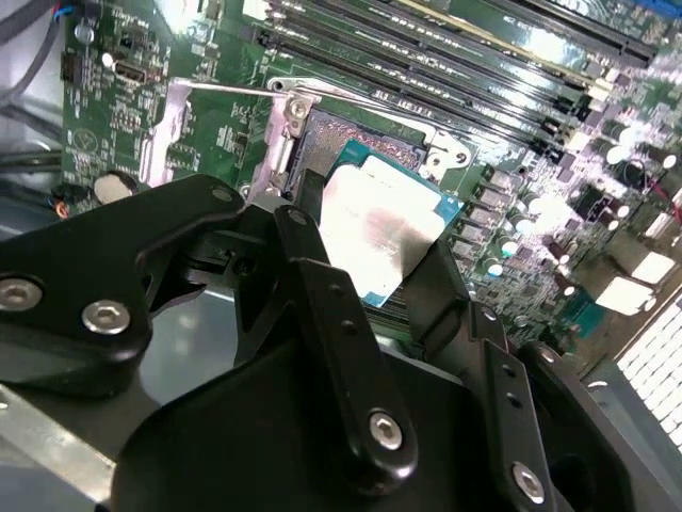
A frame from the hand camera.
1. Depth of the cpu near 378,225 from the viewer in centimeters? Answer in JSON.
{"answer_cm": 15}
2. Tell me the distance from the viewpoint to the surface at 659,496. (in centimeters) Answer in JSON.
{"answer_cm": 8}
3. So how far away from us is the surface at 49,122 in this picture in centimeters? Answer in JSON.
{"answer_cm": 22}
